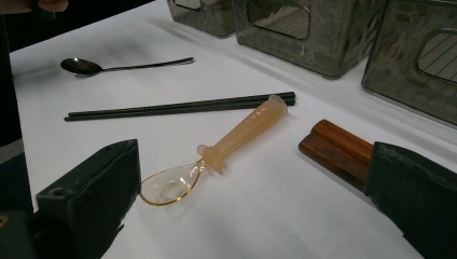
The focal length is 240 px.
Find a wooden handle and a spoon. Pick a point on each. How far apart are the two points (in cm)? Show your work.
Wooden handle: pixel (333, 148), depth: about 15.8 cm
Spoon: pixel (168, 186), depth: about 17.0 cm
Offset in the image plane: about 11.8 cm
Depth offset = 17.0 - 15.8 = 1.2 cm
Distance = sqrt(offset in the image plane^2 + depth offset^2) = sqrt(11.8^2 + 1.2^2) = 11.9 cm
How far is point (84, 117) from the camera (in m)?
0.246
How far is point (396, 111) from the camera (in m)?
0.181
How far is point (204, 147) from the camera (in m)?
0.184
